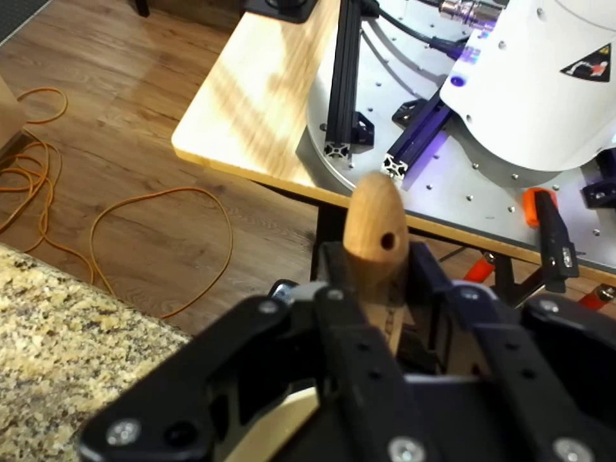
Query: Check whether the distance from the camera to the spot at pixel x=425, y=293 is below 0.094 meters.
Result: nope
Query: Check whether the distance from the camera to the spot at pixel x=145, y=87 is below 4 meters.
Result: yep
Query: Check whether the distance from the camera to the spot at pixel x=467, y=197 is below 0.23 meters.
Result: nope
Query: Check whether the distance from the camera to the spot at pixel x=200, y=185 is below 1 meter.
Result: nope
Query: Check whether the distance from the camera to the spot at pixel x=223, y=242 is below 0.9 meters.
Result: nope
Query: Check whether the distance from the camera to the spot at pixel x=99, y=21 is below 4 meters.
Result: yep
